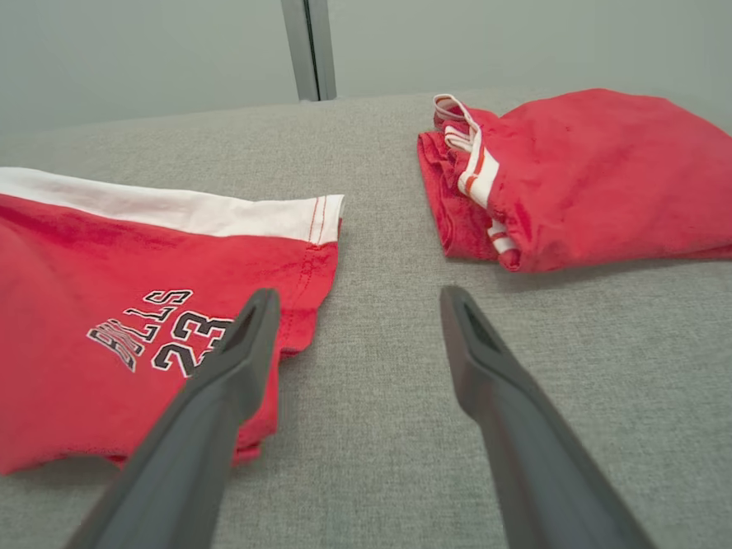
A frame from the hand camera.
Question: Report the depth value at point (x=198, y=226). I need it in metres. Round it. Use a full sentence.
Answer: In camera coordinates, point (x=198, y=226) has a depth of 0.24 metres.

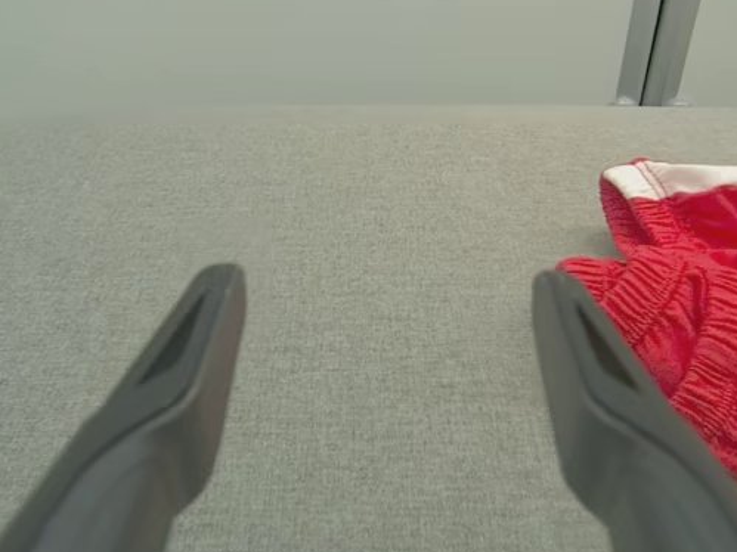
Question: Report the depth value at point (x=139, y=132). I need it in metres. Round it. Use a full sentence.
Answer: In camera coordinates, point (x=139, y=132) has a depth of 0.47 metres.

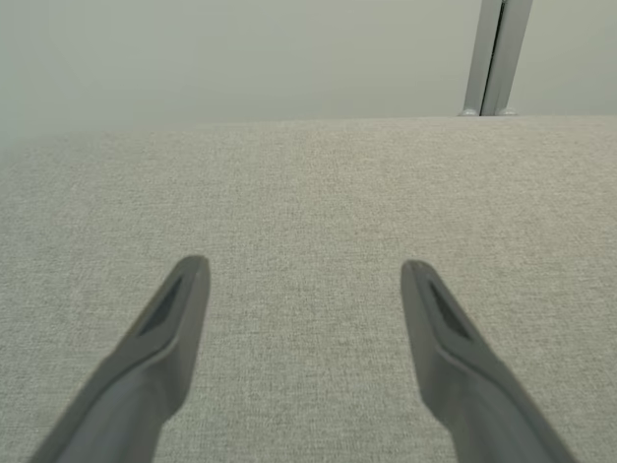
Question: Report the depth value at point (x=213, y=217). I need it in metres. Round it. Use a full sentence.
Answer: In camera coordinates, point (x=213, y=217) has a depth of 0.31 metres.

